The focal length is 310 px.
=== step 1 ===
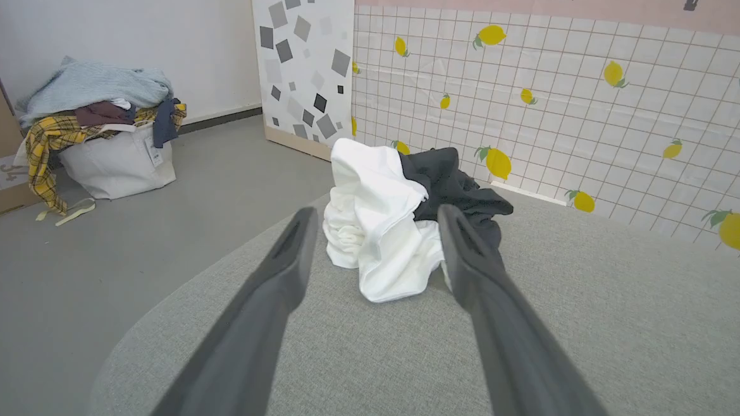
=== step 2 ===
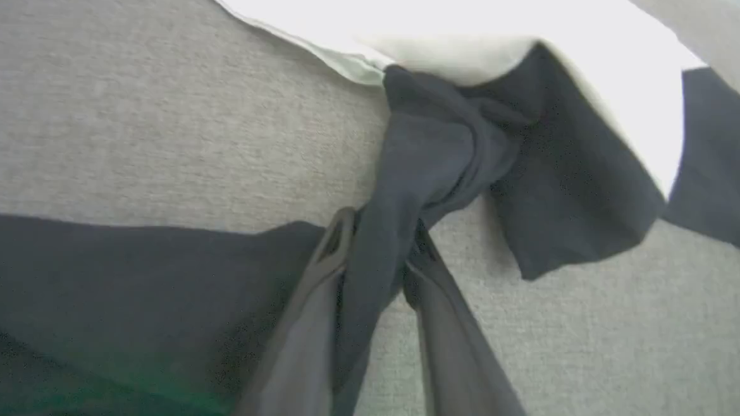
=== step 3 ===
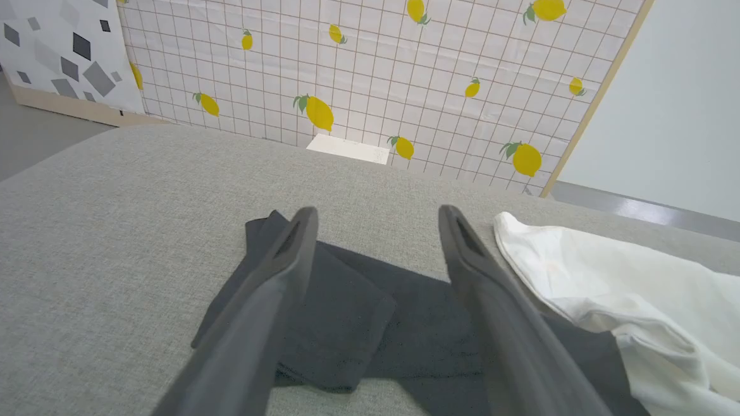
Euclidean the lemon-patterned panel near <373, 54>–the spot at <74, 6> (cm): 86.1
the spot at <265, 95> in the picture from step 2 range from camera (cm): 13.8
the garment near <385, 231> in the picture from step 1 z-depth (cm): 28.9
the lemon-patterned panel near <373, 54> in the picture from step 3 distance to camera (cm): 77.3
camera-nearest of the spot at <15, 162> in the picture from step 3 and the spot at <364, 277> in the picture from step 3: spot at <364, 277> in the picture from step 3
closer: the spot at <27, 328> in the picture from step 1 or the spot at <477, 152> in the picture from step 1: spot at <27, 328> in the picture from step 1
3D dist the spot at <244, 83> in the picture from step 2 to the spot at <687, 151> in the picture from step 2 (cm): 24.4
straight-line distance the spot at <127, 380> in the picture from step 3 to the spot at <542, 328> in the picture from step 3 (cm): 19.7
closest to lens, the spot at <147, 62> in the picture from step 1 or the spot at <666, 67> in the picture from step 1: spot at <666, 67> in the picture from step 1
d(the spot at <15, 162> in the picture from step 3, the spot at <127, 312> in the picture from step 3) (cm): 108.6
